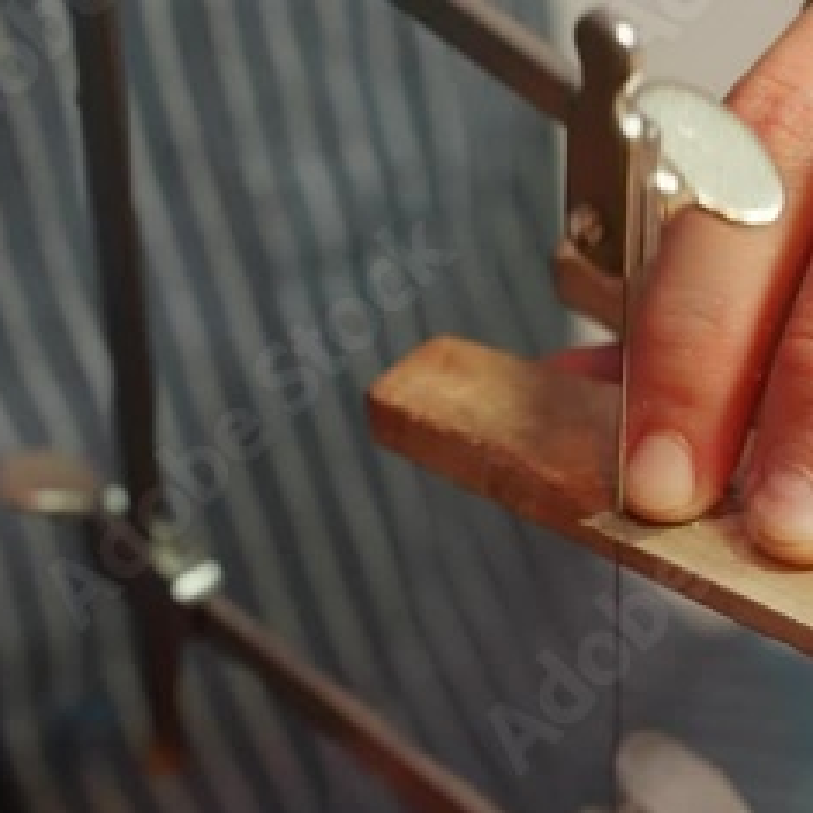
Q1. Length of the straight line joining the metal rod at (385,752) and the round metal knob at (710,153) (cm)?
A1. ~15.4 centimetres.

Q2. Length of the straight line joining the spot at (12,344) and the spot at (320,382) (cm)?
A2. ~6.4 centimetres.

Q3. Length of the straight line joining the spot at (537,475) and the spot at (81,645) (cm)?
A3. ~13.6 centimetres.

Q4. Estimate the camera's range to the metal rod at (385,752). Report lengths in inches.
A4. ~17.9 inches.

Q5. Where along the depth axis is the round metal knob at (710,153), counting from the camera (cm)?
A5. ~33.2 centimetres.

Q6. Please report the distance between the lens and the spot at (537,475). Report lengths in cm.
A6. ~38.0 centimetres.

